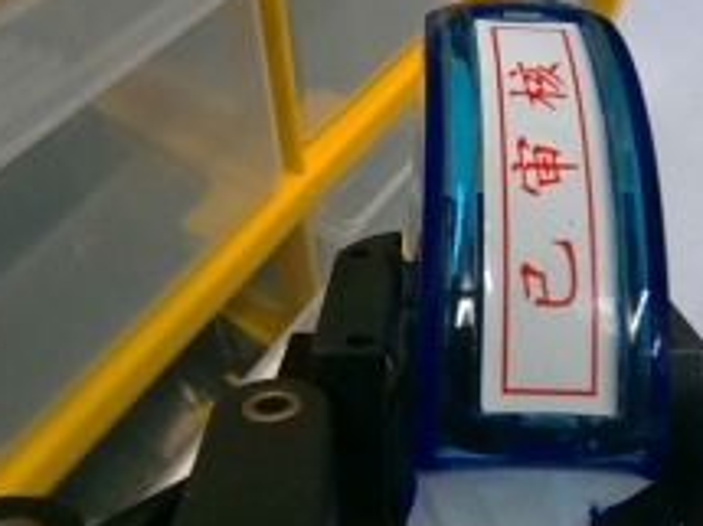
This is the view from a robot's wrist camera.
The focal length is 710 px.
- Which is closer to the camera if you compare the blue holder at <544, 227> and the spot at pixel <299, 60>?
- the blue holder at <544, 227>
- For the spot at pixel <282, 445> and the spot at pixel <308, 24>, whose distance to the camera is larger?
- the spot at pixel <308, 24>
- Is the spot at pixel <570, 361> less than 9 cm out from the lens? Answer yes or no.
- yes
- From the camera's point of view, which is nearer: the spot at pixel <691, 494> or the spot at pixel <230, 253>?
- the spot at pixel <691, 494>
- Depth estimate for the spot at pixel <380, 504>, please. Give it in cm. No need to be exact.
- 8 cm
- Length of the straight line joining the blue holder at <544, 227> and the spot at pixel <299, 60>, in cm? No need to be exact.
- 11 cm
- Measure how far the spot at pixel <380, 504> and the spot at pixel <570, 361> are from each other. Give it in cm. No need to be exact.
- 3 cm
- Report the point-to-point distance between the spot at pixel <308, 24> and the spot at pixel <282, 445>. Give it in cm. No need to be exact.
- 12 cm
